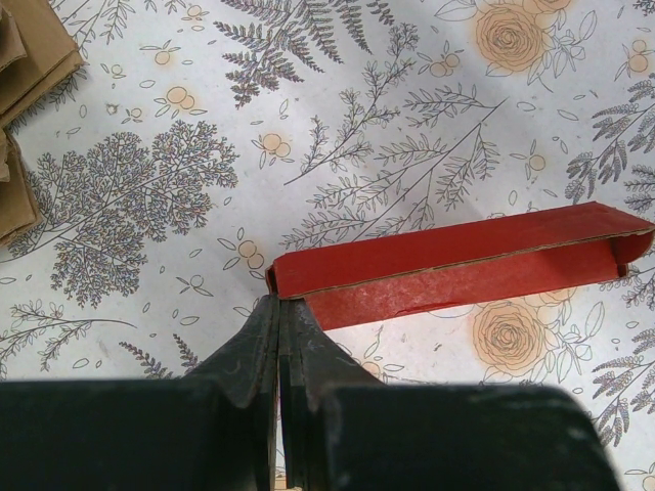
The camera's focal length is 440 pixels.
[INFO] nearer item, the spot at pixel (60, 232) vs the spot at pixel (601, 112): the spot at pixel (60, 232)
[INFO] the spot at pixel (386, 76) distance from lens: 26cm
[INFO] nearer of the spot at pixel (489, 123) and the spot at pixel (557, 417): the spot at pixel (557, 417)
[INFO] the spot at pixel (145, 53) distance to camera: 24cm
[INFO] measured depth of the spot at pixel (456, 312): 24cm
